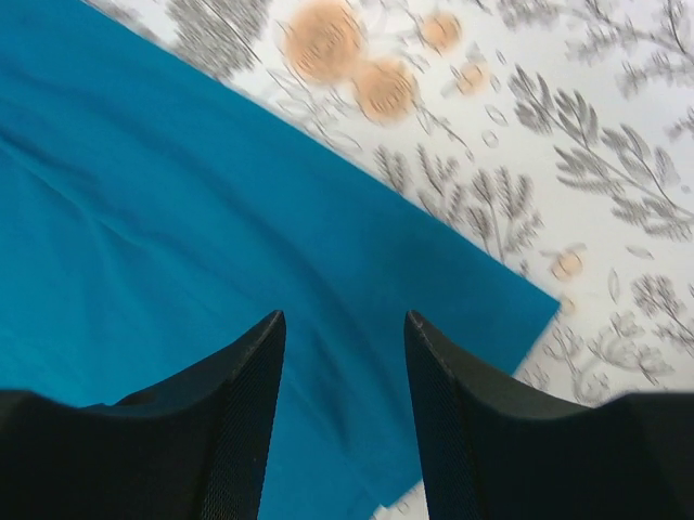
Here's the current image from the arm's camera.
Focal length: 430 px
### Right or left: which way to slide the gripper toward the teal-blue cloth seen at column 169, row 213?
left

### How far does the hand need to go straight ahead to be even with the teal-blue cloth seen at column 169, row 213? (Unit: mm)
89

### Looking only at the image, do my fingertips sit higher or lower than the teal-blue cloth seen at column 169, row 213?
lower

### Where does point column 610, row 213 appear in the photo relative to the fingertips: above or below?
above

